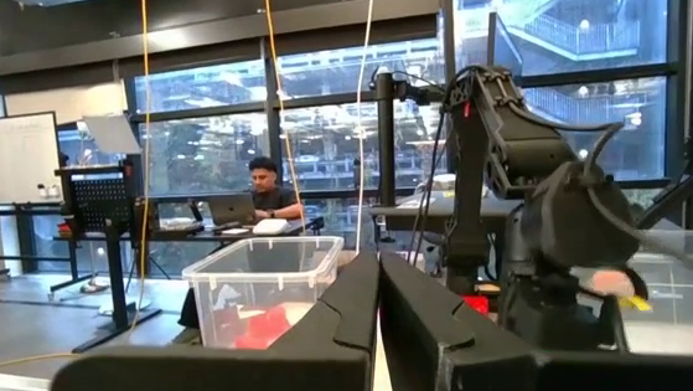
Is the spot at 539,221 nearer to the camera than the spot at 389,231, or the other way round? the spot at 539,221
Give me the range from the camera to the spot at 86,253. 3.50 meters
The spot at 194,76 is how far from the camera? 3.41 meters
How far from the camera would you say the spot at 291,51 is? 3.29 meters
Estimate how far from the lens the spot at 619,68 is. 2.99 meters
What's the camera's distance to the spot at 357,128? 3.30 meters
